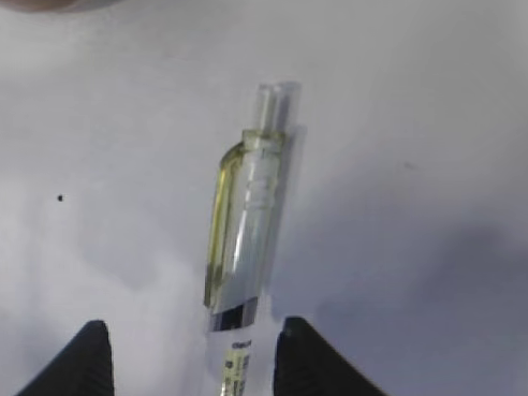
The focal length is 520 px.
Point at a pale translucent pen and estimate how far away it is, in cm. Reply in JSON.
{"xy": [244, 210], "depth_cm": 13.4}
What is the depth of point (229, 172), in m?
0.136
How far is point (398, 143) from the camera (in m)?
0.129
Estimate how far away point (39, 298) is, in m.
0.162
